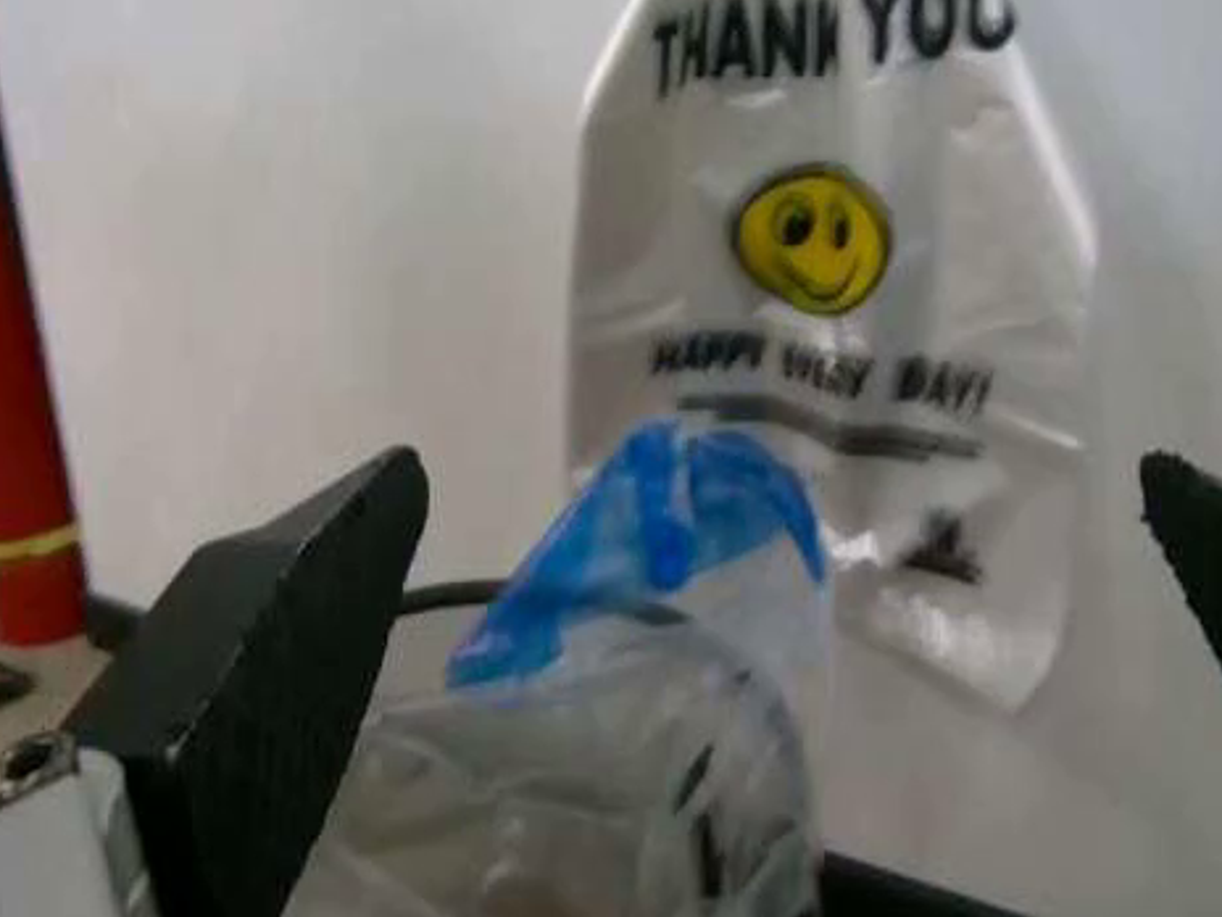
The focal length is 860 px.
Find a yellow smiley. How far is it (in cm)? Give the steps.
Pixel: (812, 233)
Endpoints: (755, 192), (875, 282)
Size in pixels = sqrt((875 - 755)**2 + (282 - 192)**2) = 150 px
Real size ~ 8.7 cm
Distance from the camera = focal length * real size / size in pixels = 860 * 8.7 / 150 = 49.9 cm
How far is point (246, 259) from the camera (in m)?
0.706
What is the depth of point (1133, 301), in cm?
44.4
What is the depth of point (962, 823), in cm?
54.7
